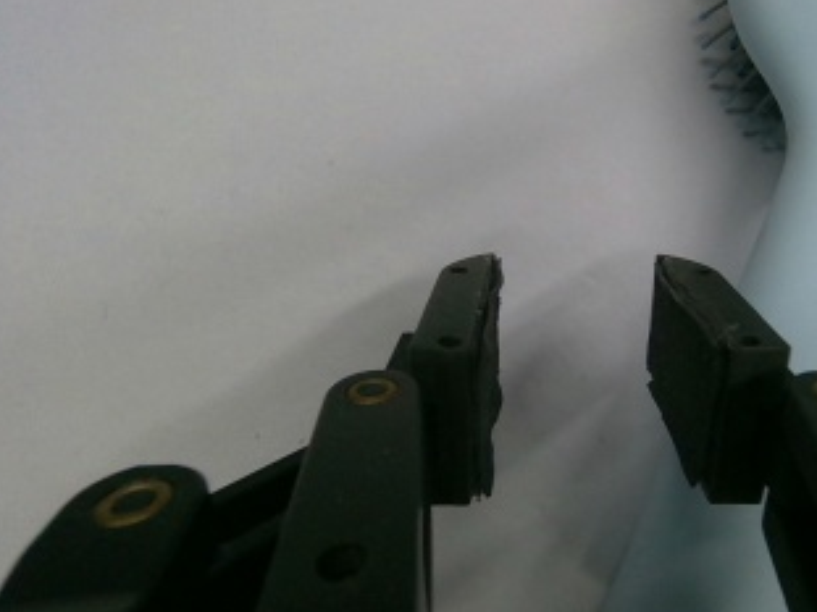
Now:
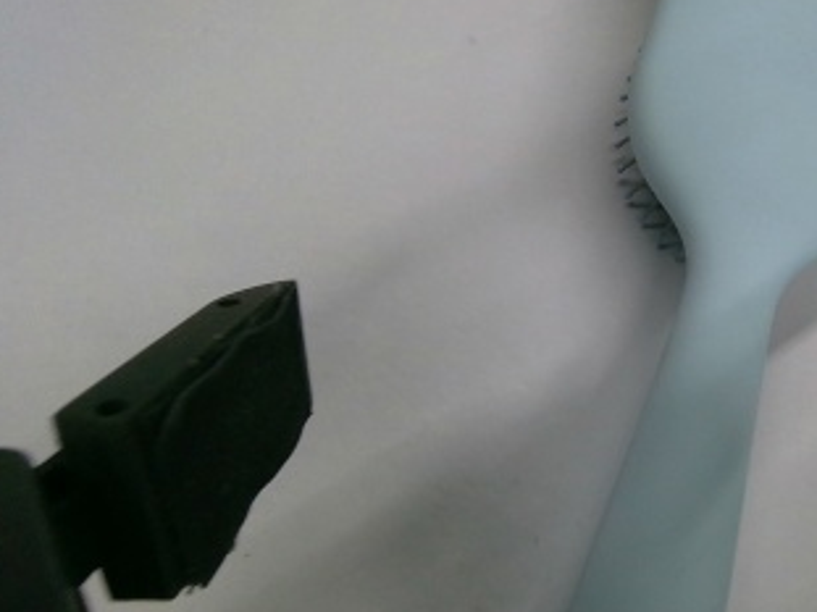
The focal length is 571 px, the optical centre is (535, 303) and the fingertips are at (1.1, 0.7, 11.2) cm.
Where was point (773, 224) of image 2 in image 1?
out of view
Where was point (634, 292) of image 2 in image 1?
[717, 181]
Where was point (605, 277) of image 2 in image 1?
[685, 164]
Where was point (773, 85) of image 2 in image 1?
out of view
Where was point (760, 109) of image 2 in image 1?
out of view
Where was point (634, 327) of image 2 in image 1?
[719, 216]
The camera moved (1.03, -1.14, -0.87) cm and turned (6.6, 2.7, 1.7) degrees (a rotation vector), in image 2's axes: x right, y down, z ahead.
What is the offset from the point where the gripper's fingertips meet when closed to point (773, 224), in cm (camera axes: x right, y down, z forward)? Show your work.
In image 1: out of view, so can't triangulate
Depth ≈ 12.5 cm
Right of the camera = (x - centre x) · depth / focal length = (773 - 535) · 12.5 / 571 = 5.2 cm
Down from the camera = (y - centre y) · depth / focal length = (224 - 303) · 12.5 / 571 = -1.7 cm
From the fingertips = (right, down, depth) - fingertips = (5.2, -1.7, 12.5) - (1.1, 0.7, 11.2) = (4.1, -2.4, 1.3) cm
If I closed now, would that point be between the fingertips? no
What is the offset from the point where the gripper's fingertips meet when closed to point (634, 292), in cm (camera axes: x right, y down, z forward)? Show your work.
In image 1: (717, 181)
Lens distortion: small
Corrected for the turn = (717, 181) rotated by (-6.6, -2.7, -1.7) degrees = (682, 245)
Disparity in x = 682 - 634 = 48 px
Pixels from centre = 682 - 535 = 147 px
Depth = (focal length · move right - pixels from centre · move ahead) / disparity = (571 · 1.03 - 147 · (-0.87)) / 48 = (588.13 - (-127.89)) / 48 = 716.02 / 48 = 14.9 cm
Right of the camera = (x - centre x) · depth / focal length = (634 - 535) · 14.9 / 571 = 2.6 cm
Down from the camera = (y - centre y) · depth / focal length = (292 - 303) · 14.9 / 571 = -0.3 cm
From the fingertips = (right, down, depth) - fingertips = (2.6, -0.3, 14.9) - (1.1, 0.7, 11.2) = (1.5, -1.0, 3.7) cm
If I closed now, would that point be between the fingertips? no
